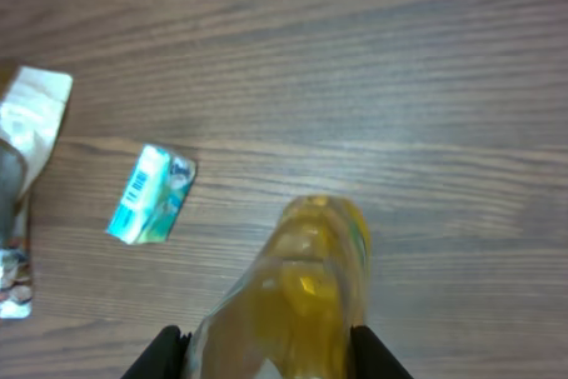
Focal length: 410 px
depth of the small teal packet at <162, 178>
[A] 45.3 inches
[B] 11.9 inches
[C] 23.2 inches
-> B
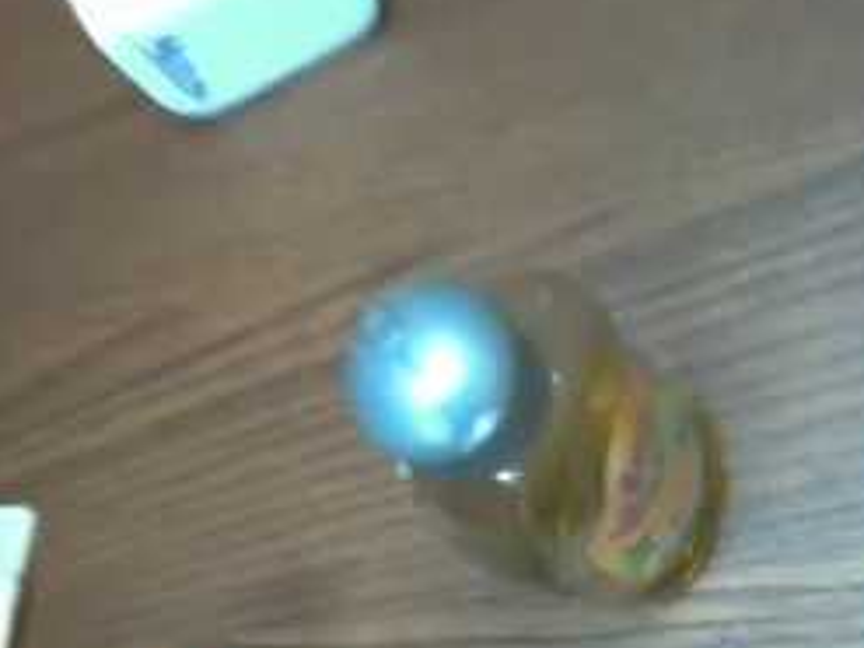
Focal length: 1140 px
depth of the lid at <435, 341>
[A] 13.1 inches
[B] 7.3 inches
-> B
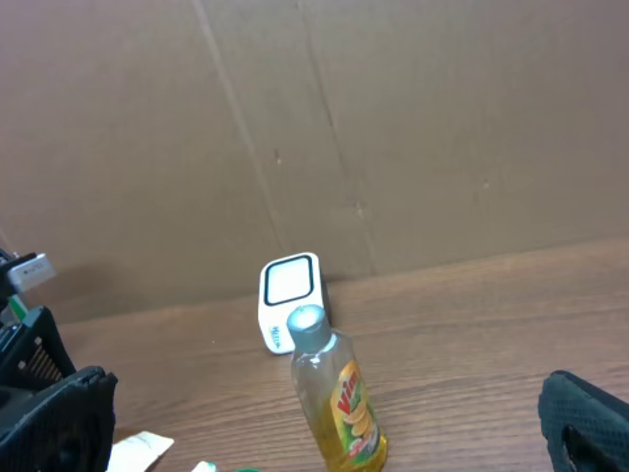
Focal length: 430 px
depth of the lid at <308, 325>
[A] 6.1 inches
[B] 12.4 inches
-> B
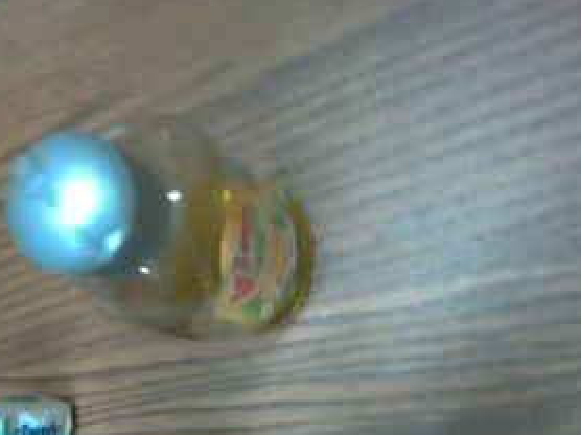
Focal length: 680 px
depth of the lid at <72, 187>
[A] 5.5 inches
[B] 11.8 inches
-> A
